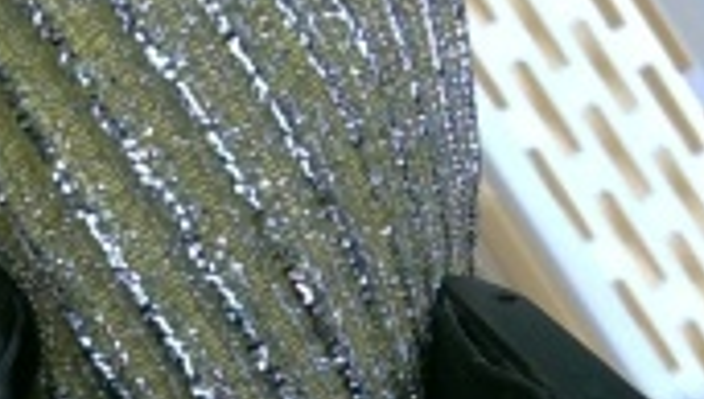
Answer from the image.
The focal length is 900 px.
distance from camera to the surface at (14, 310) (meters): 0.08
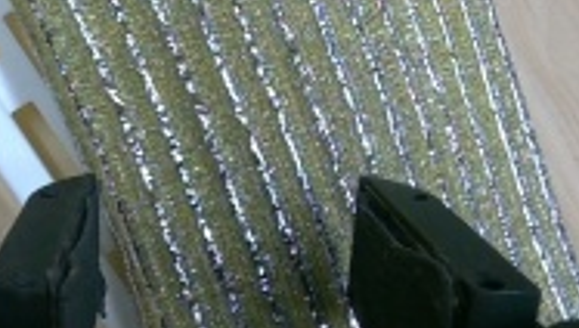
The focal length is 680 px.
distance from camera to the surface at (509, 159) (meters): 0.12
